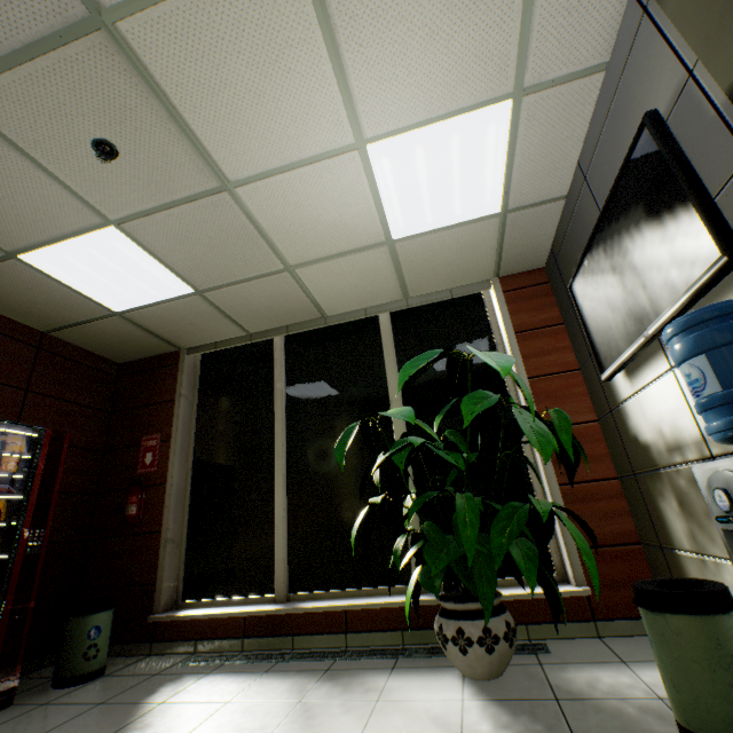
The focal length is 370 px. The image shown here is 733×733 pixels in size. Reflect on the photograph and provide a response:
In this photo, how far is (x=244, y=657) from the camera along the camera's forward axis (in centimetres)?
311

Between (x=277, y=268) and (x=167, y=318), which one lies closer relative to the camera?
(x=277, y=268)

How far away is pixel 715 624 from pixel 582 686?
968mm

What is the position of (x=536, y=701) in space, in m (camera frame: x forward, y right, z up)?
(1.98, 0.92, -1.81)

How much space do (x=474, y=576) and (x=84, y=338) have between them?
15.7 feet

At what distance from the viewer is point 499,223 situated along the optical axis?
328cm

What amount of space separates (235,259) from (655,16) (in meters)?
3.09

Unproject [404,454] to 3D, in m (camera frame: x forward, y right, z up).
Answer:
(2.77, 0.29, -0.66)

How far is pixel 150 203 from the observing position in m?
2.70

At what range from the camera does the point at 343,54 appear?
1.96 m

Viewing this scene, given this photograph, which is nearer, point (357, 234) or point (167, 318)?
point (357, 234)

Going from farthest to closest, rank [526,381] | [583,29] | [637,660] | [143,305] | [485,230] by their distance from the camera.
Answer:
[143,305] → [526,381] → [485,230] → [637,660] → [583,29]

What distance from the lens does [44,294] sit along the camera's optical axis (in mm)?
3523

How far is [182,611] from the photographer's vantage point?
3703 mm

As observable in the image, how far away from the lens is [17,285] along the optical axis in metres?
3.37

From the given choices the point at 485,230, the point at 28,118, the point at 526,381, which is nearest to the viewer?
the point at 28,118

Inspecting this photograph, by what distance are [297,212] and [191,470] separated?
324 centimetres

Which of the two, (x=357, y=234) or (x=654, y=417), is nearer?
(x=654, y=417)

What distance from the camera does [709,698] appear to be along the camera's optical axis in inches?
57.6

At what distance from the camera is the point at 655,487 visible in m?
2.52

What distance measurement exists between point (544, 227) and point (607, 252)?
45.9 inches

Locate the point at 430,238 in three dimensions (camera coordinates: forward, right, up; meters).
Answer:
(3.35, 0.58, 1.17)

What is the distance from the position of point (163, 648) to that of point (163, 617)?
0.95ft
